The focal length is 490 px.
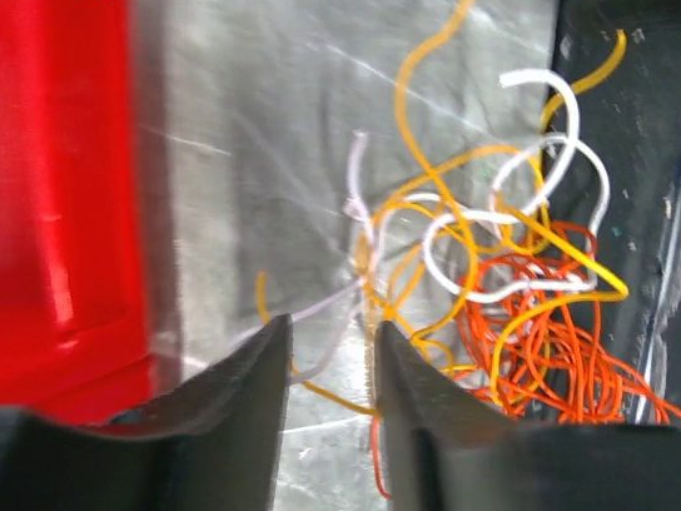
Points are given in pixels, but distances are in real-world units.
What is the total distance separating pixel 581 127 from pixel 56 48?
0.18 meters

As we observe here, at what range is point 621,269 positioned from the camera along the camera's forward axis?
0.679 ft

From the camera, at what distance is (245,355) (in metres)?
0.11

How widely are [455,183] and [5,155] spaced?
15.5 cm

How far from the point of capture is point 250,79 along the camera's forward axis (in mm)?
171

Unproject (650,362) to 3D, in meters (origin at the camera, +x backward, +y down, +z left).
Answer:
(-0.217, 0.049, -0.142)

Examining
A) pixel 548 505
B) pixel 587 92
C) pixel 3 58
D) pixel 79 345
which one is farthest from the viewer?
pixel 587 92

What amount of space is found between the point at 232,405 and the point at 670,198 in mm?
205

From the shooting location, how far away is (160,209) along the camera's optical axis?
0.571 feet

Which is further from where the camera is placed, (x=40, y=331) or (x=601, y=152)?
(x=601, y=152)

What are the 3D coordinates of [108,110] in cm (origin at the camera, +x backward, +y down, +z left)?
(-13.5, -3.9, 6.3)

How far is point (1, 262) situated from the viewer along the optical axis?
16.5 centimetres

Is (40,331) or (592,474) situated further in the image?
(40,331)

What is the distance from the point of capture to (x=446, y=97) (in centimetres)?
18.3

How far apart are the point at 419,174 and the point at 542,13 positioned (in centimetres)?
7.5

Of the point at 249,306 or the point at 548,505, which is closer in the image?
the point at 548,505

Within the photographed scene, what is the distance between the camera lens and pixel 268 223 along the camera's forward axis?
0.595 feet

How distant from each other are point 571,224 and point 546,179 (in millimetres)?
22

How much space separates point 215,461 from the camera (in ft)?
0.21

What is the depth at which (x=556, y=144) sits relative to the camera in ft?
0.63

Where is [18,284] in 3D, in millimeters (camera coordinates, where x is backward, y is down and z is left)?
(-167, 10, 109)

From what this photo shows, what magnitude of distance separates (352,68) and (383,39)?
1.5cm

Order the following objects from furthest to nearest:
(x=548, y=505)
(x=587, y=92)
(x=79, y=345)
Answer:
1. (x=587, y=92)
2. (x=79, y=345)
3. (x=548, y=505)
